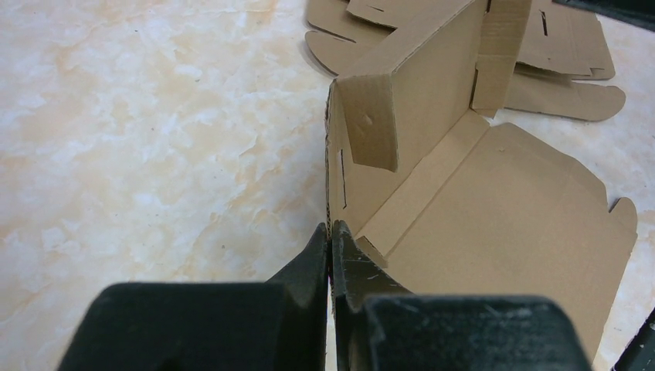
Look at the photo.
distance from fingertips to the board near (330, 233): 2.0 centimeters.
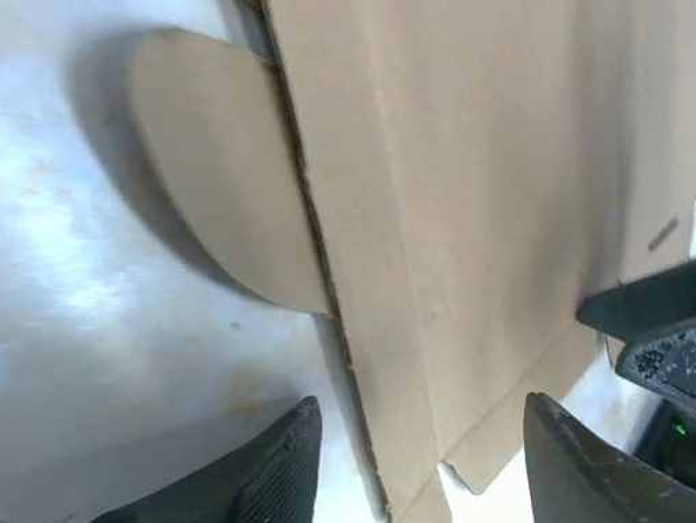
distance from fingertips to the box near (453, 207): 7.0 centimeters.
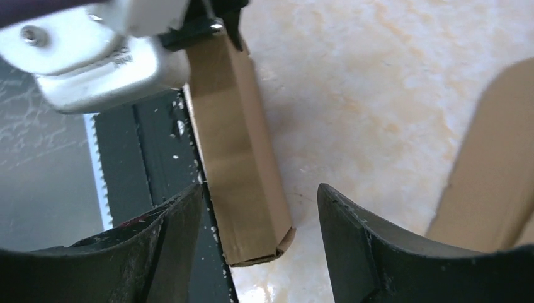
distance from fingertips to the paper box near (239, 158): 2.4 centimeters.
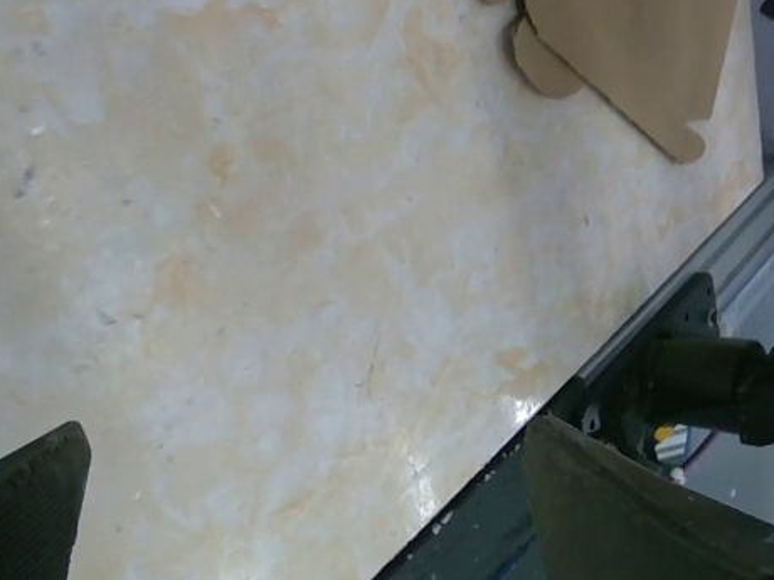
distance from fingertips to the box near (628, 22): 41.0 centimeters.
